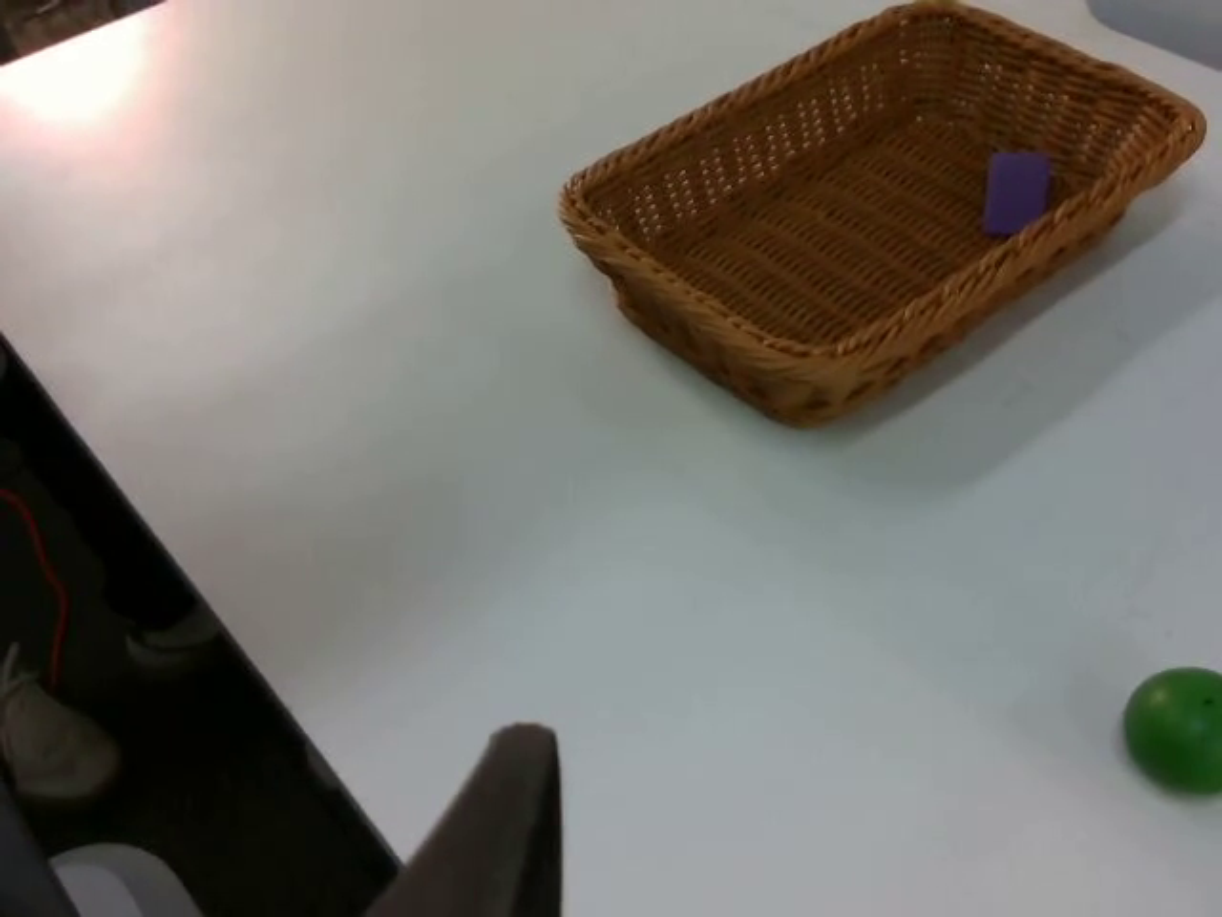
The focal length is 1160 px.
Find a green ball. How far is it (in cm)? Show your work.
Location: (1173, 715)
Edge pixels: (1172, 669), (1172, 788)
Size in the image = 788 - 669 = 119 px
Physical size ≈ 4.1 cm
Depth = focal length * physical size / size in the image = 1160 * 4.1 / 119 = 40.0 cm
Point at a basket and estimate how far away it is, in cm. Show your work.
Location: (791, 237)
Edge pixels: (642, 329), (1128, 71)
Size in the image = sqrt((1128 - 642)^2 + (329 - 71)^2) = 550 px
Physical size ≈ 29.3 cm
Depth = focal length * physical size / size in the image = 1160 * 29.3 / 550 = 61.8 cm
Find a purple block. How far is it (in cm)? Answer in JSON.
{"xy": [1020, 176], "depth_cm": 60.8}
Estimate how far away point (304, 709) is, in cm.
47.0
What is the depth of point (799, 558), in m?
0.502
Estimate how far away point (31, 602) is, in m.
1.480
